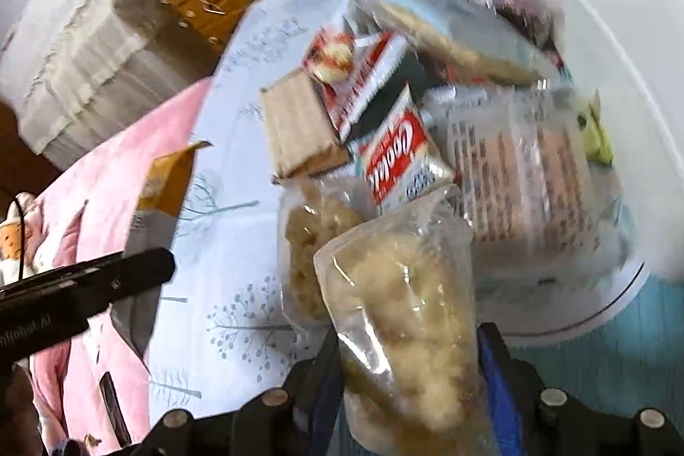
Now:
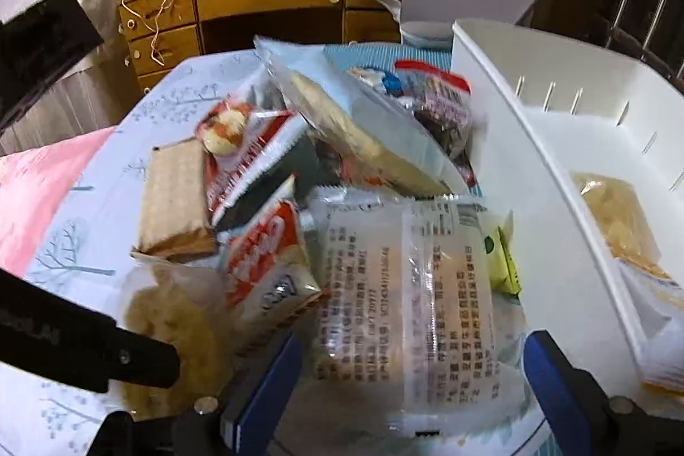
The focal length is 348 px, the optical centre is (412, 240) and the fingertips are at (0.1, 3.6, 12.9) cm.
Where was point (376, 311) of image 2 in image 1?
[500, 185]
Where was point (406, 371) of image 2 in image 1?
[527, 230]
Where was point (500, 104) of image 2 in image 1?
[573, 1]
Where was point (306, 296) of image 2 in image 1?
[445, 179]
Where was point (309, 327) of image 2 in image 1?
[450, 204]
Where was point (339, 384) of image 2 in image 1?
[478, 246]
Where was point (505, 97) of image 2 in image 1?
out of view
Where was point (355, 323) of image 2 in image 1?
[484, 195]
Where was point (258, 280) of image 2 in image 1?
[400, 175]
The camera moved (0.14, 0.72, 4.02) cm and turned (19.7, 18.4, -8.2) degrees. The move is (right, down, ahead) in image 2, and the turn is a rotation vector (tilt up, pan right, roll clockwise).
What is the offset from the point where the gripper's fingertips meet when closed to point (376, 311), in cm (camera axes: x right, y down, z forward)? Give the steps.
In image 1: (500, 185)
Lens distortion: small
Without the rotation = (500, 185) rotated by (-19.7, -18.4, 8.2) degrees = (384, 311)
Parallax in x = 384 - 376 = 8 px, too small to triangulate
Depth by eye: about 13.7 cm
Right of the camera = (x - centre x) * depth / focal length = (376 - 412) * 13.7 / 348 = -1.4 cm
Down from the camera = (y - centre y) * depth / focal length = (311 - 240) * 13.7 / 348 = 2.8 cm
From the fingertips = (right, down, depth) - fingertips = (-1.4, 2.8, 13.7) - (0.1, 3.6, 12.9) = (-1.5, -0.8, 0.8) cm
Would the fingertips close on that exact spot? maybe
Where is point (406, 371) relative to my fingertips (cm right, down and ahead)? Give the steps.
In image 1: (527, 230)
Lens distortion: too large to triangulate
Depth by eye: about 12.8 cm
Right of the camera: about -0.2 cm
Down from the camera: about 5.1 cm
From the fingertips = (right, down, depth) - fingertips = (-0.2, 5.1, 12.8) - (0.1, 3.6, 12.9) = (-0.3, 1.5, -0.1) cm
Would the fingertips close on that exact spot? maybe
